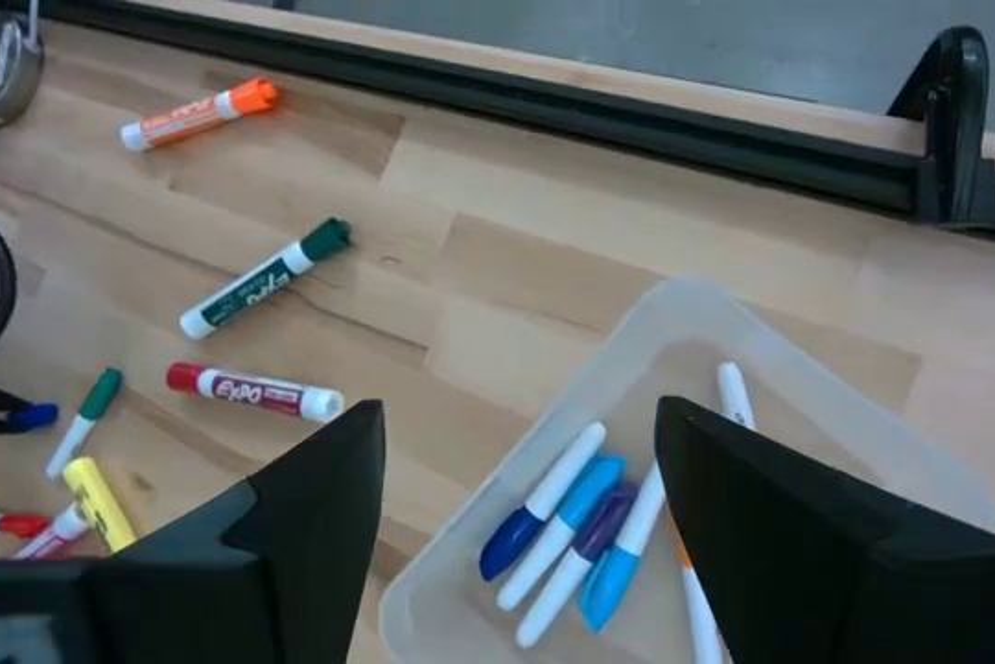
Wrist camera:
Input: To get my fingers lined up with the purple cap, which way and how far do I move sideways, in centimetres? Return JSON. Positive means left.
Output: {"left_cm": -4.4}
Input: what's the forward distance to the purple cap from the fingertips along the gripper's pointing direction
Use centimetres. Return JSON.
Output: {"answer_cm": 11.8}
Input: Say whether the green Expo marker seen at <325, 240> is less than 10 centimeters from the pincer tips. Return JSON.
Output: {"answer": false}
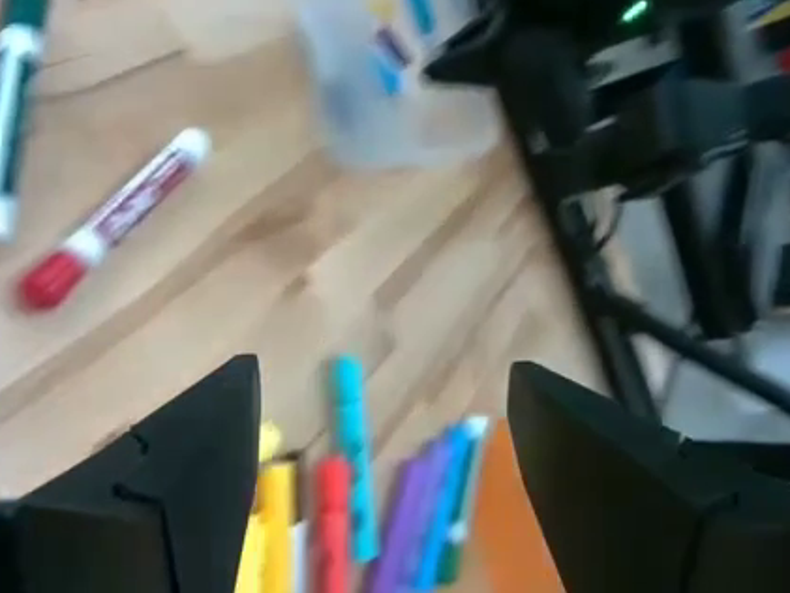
Input: To get my fingers lined up with the red-lettered marker seen at <45, 284>, which way and how far do I move sideways, in centimetres? Return JSON. Count left as positive.
Output: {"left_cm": 13.1}
Input: what's the forward distance to the red-lettered marker seen at <45, 284> from the fingertips along the gripper's pointing direction
Use centimetres. Return JSON.
Output: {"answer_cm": 13.7}
Input: Say whether the blue marker seen at <346, 366> is less than 10 centimeters from the pincer tips. Return JSON.
Output: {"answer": false}
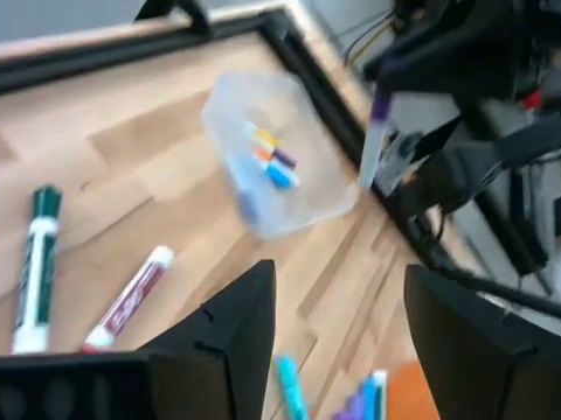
Input: To get my fingers lined up with the red-lettered marker seen at <101, 338>, which way and how far do I move sideways, in centimetres? Return JSON. Use signs: + is left.
Output: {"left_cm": 16.0}
Input: what's the forward distance to the red-lettered marker seen at <101, 338> from the fingertips along the gripper's pointing direction
Use centimetres. Return JSON.
Output: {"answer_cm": 12.4}
Input: Say whether the teal-capped marker seen at <39, 268> is less than 50 centimeters from the pincer tips. Return JSON.
Output: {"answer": true}
